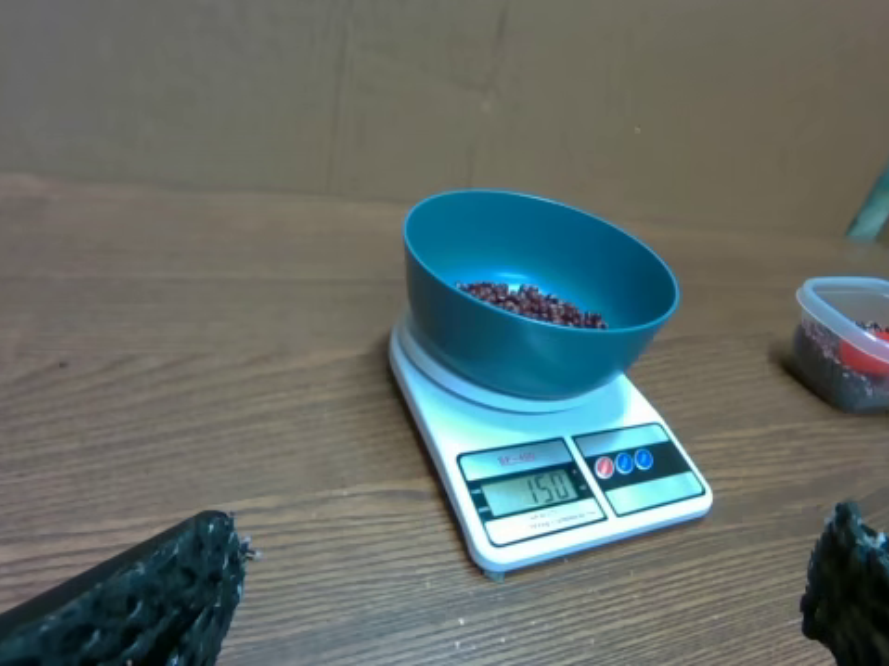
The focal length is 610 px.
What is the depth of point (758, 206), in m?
0.867
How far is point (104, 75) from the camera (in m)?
0.470
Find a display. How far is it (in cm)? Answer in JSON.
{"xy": [524, 492], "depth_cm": 31.4}
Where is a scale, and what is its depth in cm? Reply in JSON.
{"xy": [568, 473], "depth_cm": 33.3}
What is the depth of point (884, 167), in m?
0.938
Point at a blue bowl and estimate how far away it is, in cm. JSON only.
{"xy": [483, 236], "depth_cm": 42.4}
